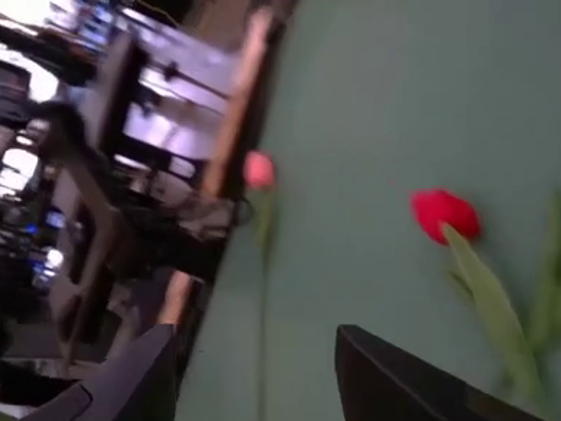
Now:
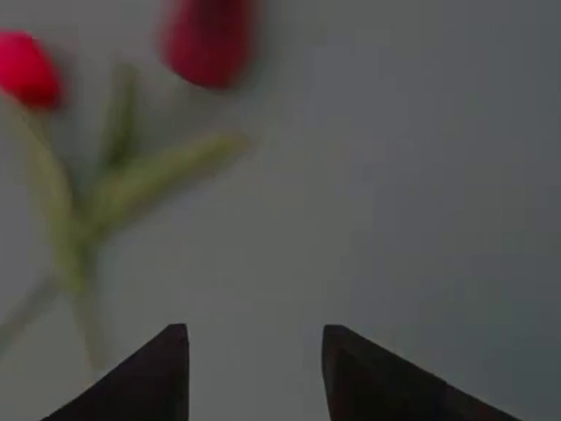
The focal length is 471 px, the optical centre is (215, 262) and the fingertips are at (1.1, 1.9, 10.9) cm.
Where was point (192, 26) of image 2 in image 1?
out of view
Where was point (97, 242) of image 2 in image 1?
[549, 348]
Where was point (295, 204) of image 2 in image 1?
out of view
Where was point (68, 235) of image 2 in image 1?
[519, 342]
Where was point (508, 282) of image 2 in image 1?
out of view
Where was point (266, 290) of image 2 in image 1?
out of view
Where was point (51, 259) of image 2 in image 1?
[502, 366]
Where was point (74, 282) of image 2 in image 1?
[533, 383]
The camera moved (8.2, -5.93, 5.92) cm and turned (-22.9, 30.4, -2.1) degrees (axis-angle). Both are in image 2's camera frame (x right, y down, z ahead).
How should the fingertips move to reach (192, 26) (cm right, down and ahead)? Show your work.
Same point in image 1: out of view, so can't triangulate
Depth by eye ≈ 17.6 cm
Right of the camera = (x - centre x) × depth / focal length = (192 - 215) × 17.6 / 471 = -0.9 cm
Down from the camera = (y - centre y) × depth / focal length = (26 - 262) × 17.6 / 471 = -8.8 cm
From the fingertips = (right, down, depth) - fingertips = (-0.9, -8.8, 17.6) - (1.1, 1.9, 10.9) = (-2.0, -10.7, 6.7) cm
Between the fingers? no
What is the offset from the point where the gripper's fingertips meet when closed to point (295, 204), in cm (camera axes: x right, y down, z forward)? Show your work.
Same point in image 1: out of view, so can't triangulate
Depth by eye ≈ 19.1 cm
Right of the camera = (x - centre x) × depth / focal length = (295 - 215) × 19.1 / 471 = 3.2 cm
Down from the camera = (y - centre y) × depth / focal length = (204 - 262) × 19.1 / 471 = -2.4 cm
From the fingertips = (right, down, depth) - fingertips = (3.2, -2.4, 19.1) - (1.1, 1.9, 10.9) = (2.1, -4.3, 8.2) cm
Between the fingers? no
